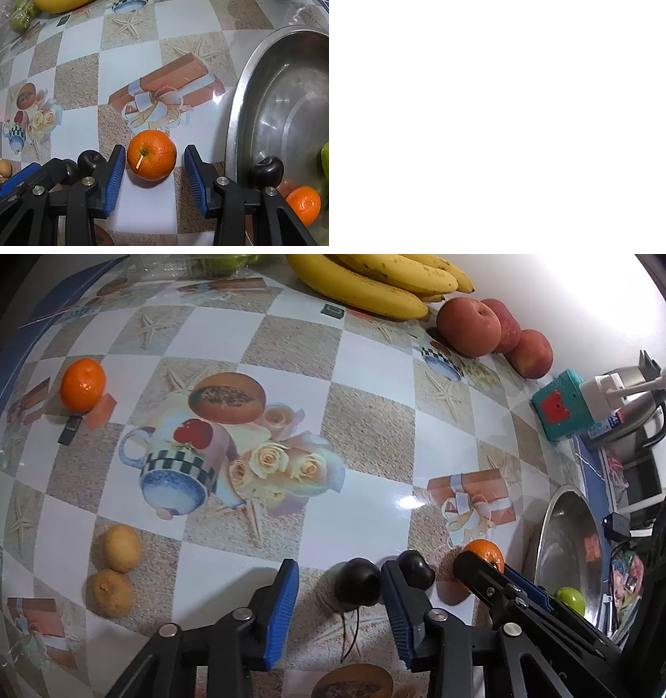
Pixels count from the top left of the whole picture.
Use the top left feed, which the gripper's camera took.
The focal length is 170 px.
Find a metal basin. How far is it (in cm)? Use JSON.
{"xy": [233, 126], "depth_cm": 9.8}
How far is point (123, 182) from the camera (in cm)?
13.5
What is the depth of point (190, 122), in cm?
13.6
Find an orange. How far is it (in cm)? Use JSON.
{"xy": [151, 154], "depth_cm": 10.8}
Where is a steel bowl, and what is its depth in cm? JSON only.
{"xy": [292, 87], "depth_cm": 12.1}
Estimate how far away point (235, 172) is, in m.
0.090
